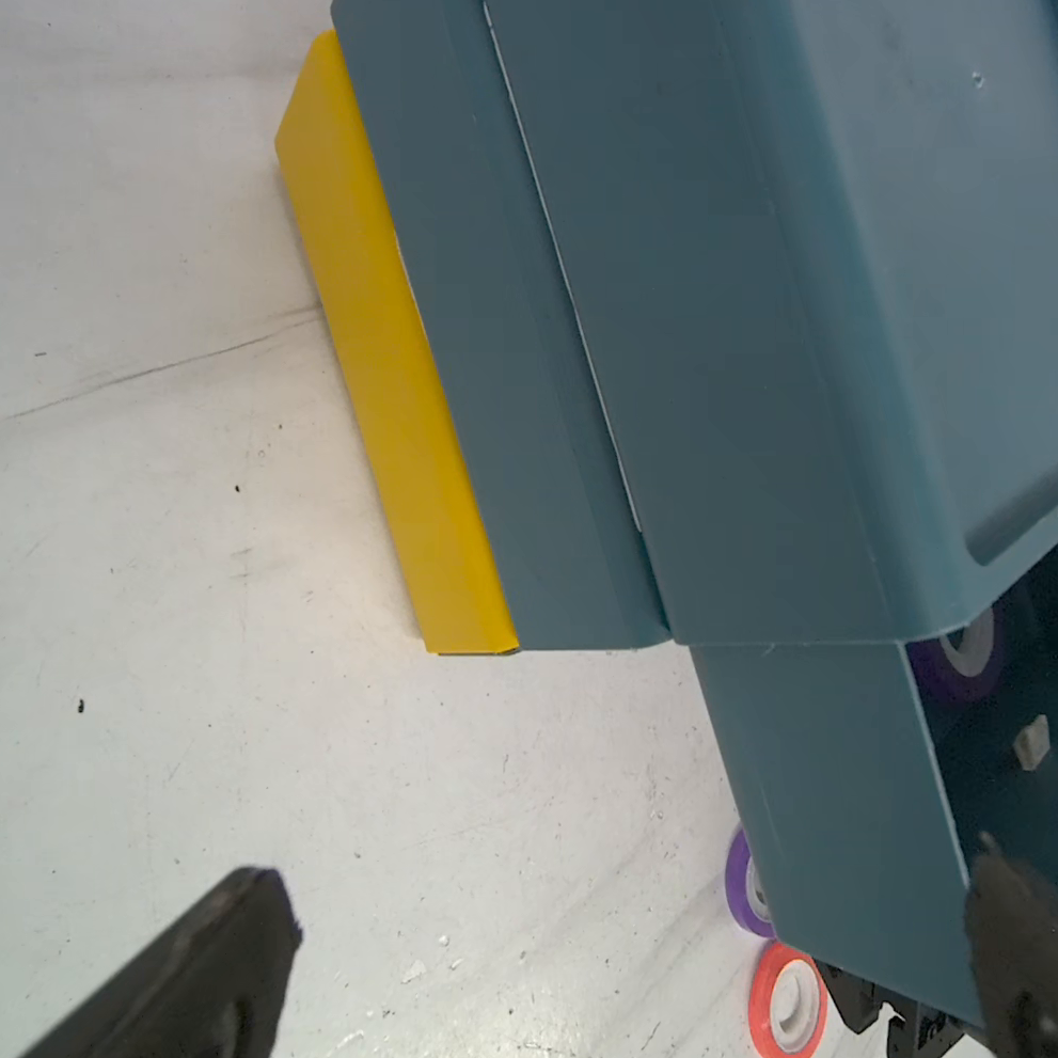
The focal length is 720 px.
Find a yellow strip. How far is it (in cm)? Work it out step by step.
Location: (326, 148)
Edges: (300, 74), (473, 652)
Span in the image = √((473 - 300)² + (652 - 74)²) = 603 px
Real span ≈ 19.5 cm
Depth = focal length × real span / span in the image = 720 × 19.5 / 603 = 23.3 cm
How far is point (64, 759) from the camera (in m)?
0.221
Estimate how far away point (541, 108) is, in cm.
16.4
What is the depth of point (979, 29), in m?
0.182
